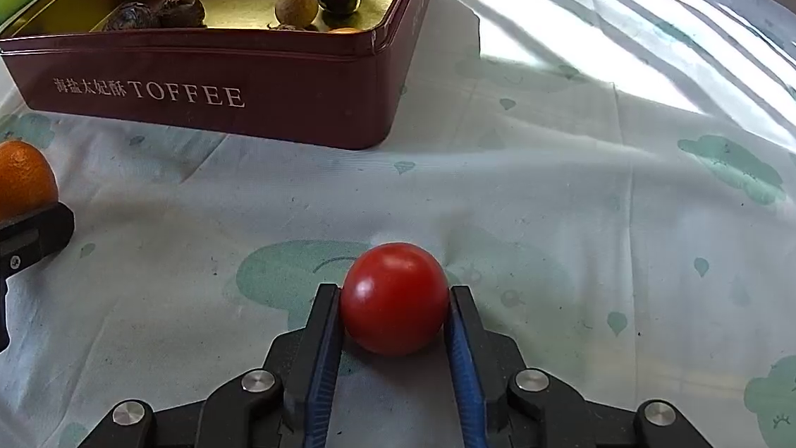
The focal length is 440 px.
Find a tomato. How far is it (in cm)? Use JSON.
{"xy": [393, 299], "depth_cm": 10.3}
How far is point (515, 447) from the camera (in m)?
0.06
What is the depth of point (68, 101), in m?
0.18
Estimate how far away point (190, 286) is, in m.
0.13
